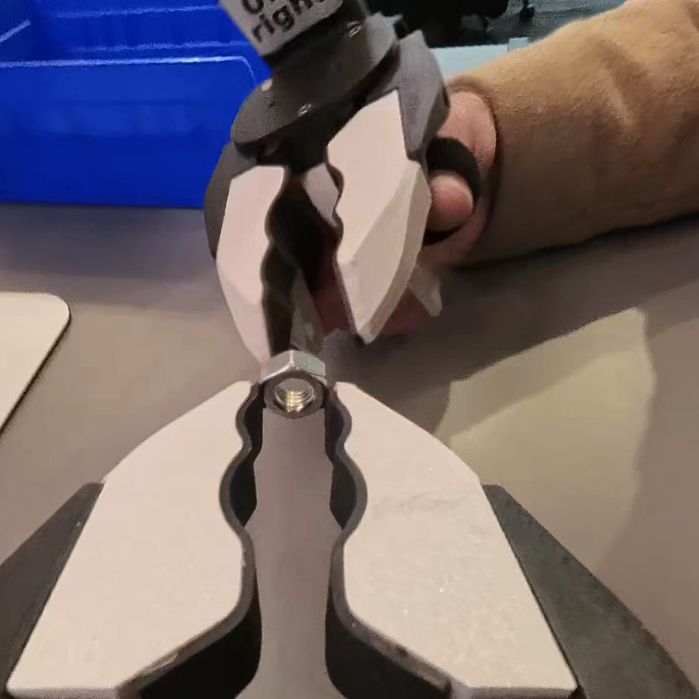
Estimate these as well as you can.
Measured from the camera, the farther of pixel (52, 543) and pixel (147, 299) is pixel (147, 299).
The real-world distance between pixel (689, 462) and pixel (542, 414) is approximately 62 mm.
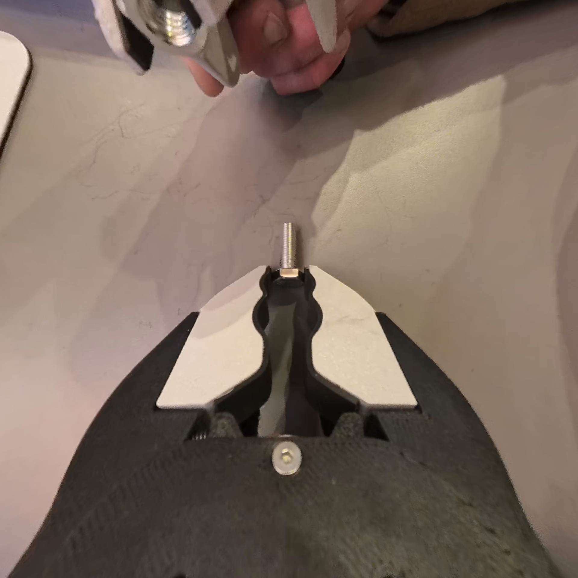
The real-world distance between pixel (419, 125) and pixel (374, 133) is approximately 33 mm.
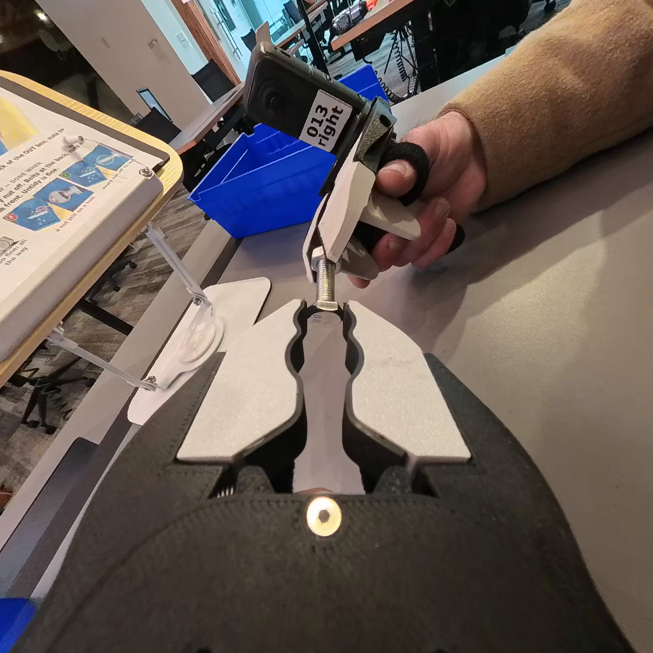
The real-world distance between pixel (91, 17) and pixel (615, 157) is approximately 8147 mm.
